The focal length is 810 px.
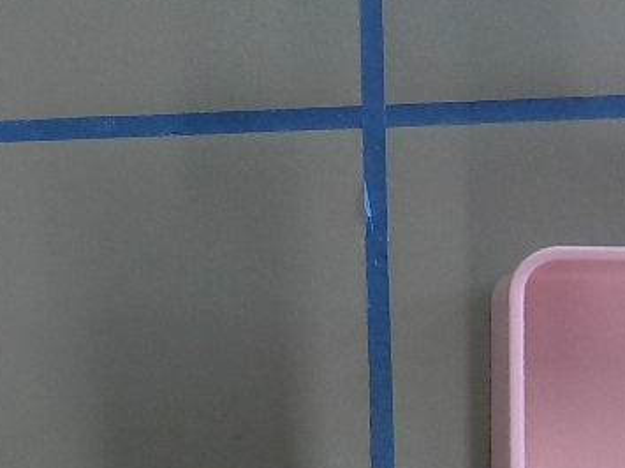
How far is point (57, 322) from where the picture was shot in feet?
1.205

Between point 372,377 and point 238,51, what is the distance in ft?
0.514

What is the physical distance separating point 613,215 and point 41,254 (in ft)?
0.832

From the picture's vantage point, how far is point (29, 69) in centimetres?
37.1

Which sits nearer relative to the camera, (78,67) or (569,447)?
(569,447)

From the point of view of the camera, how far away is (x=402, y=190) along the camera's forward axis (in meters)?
0.358

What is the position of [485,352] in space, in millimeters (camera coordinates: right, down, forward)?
(74, 51, 354)

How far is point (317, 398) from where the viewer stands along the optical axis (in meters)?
0.358

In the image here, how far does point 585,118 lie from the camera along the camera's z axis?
1.157 feet

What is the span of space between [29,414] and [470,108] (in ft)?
0.787

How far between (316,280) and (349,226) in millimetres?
28

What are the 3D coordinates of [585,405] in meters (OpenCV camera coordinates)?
(0.115, 0.072, 0.347)

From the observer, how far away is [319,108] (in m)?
0.361

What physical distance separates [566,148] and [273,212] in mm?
130

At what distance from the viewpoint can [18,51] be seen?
37.2 centimetres

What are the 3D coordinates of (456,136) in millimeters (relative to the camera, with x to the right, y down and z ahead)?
(63, -43, 357)

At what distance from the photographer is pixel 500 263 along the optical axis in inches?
13.93

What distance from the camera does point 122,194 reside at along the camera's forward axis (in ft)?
1.204

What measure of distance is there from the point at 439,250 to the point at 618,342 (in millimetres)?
84
